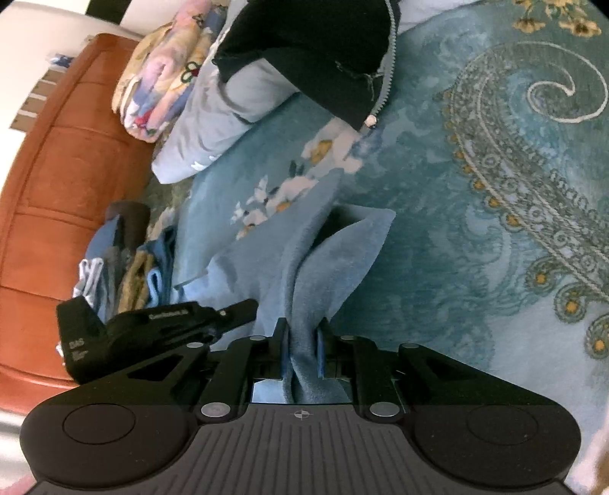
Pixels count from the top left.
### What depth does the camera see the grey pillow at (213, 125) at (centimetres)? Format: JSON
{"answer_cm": 37.8}

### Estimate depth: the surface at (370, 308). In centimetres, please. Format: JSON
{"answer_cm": 19.3}

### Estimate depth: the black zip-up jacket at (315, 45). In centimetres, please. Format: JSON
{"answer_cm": 21.0}

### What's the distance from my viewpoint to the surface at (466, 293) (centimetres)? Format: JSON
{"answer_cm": 14.5}

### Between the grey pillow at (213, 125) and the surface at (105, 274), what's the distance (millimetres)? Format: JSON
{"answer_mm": 357}

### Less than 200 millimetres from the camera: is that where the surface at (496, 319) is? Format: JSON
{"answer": true}

